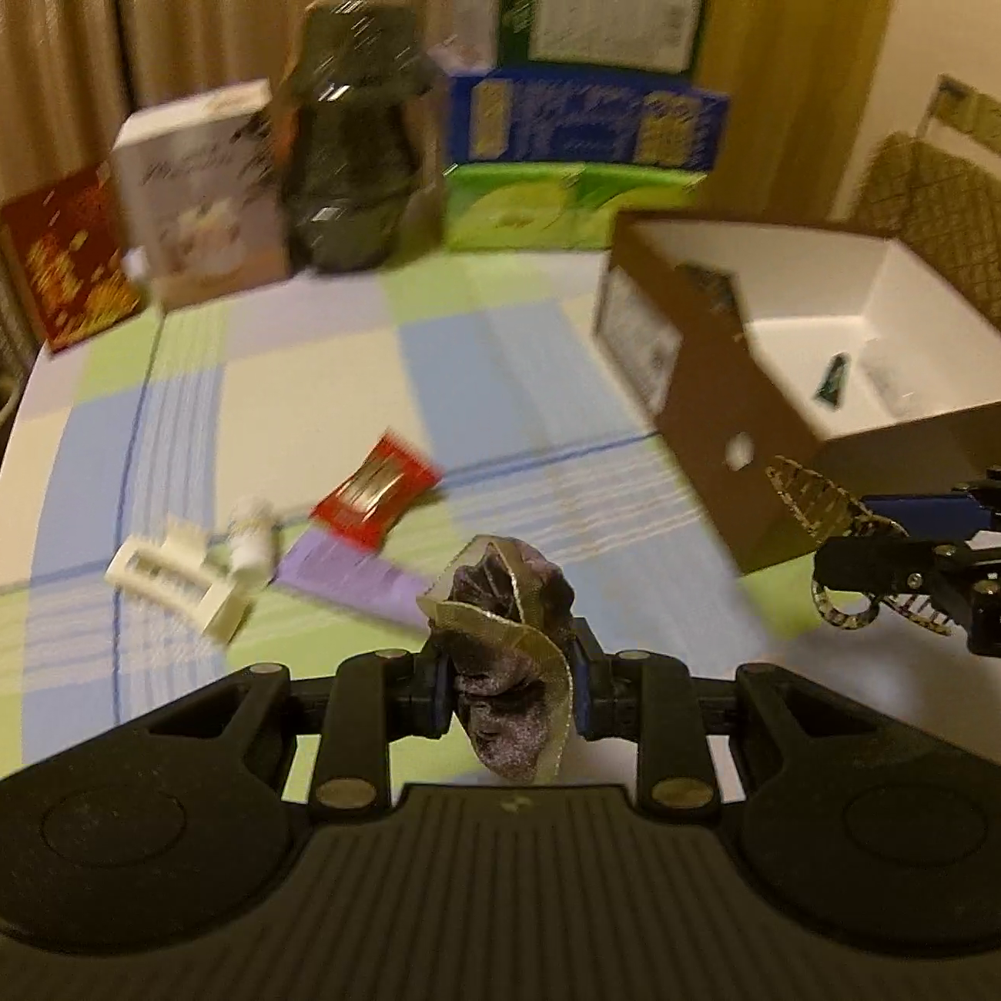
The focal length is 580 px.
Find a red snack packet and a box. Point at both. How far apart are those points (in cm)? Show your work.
Red snack packet: at (373, 493), depth ~ 31.7 cm
Box: at (728, 401), depth ~ 30.0 cm
Difference in the image plane ~ 20.3 cm
Depth difference = 31.7 - 30.0 = 1.7 cm
Total distance = sqrt(difference in the image plane**2 + depth difference**2) = sqrt(20.3**2 + 1.7**2) = 20.4 cm
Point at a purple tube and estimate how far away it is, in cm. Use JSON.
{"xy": [350, 578], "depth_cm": 28.3}
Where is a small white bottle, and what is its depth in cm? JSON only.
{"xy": [254, 532], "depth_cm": 29.3}
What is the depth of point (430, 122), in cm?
45.4
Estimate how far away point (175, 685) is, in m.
0.252
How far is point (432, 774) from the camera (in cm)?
24.0
